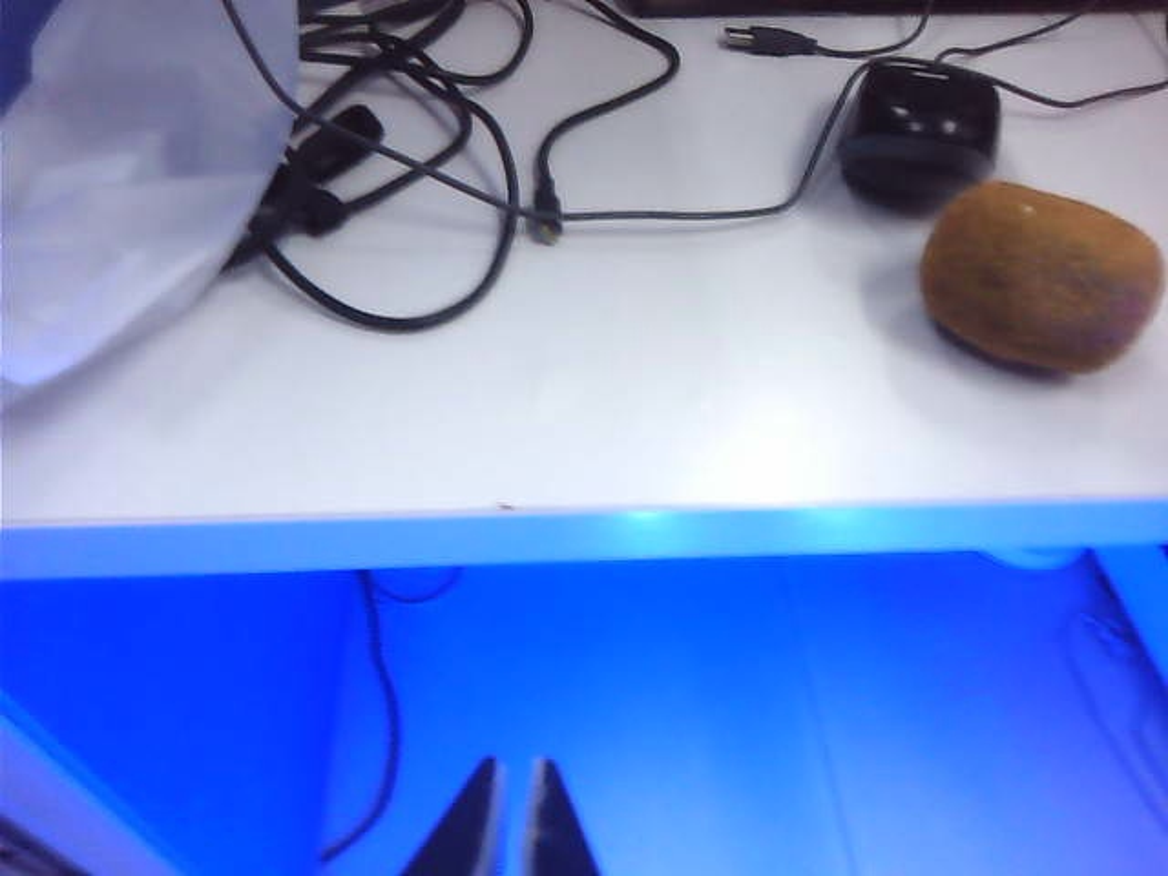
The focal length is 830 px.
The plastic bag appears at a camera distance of 262 millimeters.
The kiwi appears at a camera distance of 246 millimeters.
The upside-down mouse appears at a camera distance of 285 millimeters.
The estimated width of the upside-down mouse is 52 millimeters.
